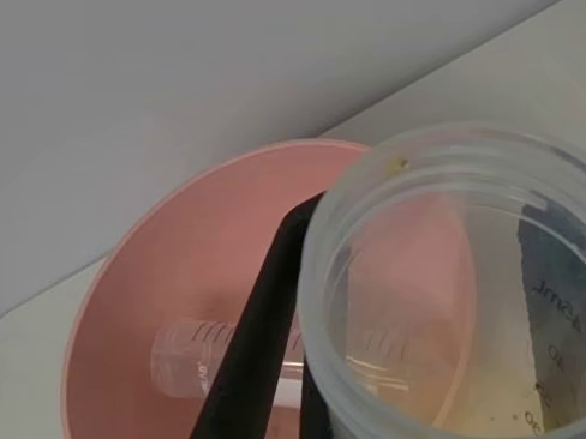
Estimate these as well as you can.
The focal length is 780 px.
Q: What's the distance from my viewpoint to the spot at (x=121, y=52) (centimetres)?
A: Approx. 33.2 centimetres.
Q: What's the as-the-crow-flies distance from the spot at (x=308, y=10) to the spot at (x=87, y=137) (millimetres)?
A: Approx. 114 millimetres.
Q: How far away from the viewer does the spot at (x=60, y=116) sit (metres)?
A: Approx. 0.345 metres.
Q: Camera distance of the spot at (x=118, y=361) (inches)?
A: Approx. 11.7 inches.
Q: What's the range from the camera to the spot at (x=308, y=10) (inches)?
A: Approx. 13.6 inches.
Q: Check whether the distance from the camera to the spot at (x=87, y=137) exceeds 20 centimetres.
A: Yes.
